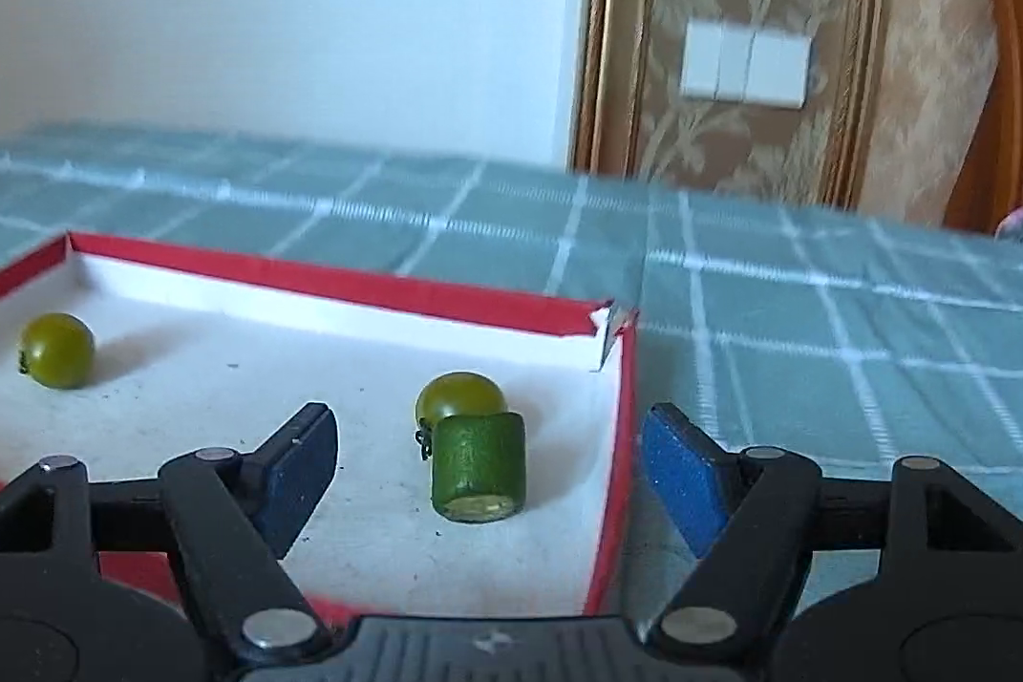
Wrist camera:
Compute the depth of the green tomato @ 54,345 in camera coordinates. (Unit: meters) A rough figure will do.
0.27 metres
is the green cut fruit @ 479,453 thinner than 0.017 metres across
no
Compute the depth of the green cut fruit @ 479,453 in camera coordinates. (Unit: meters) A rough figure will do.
0.23 metres
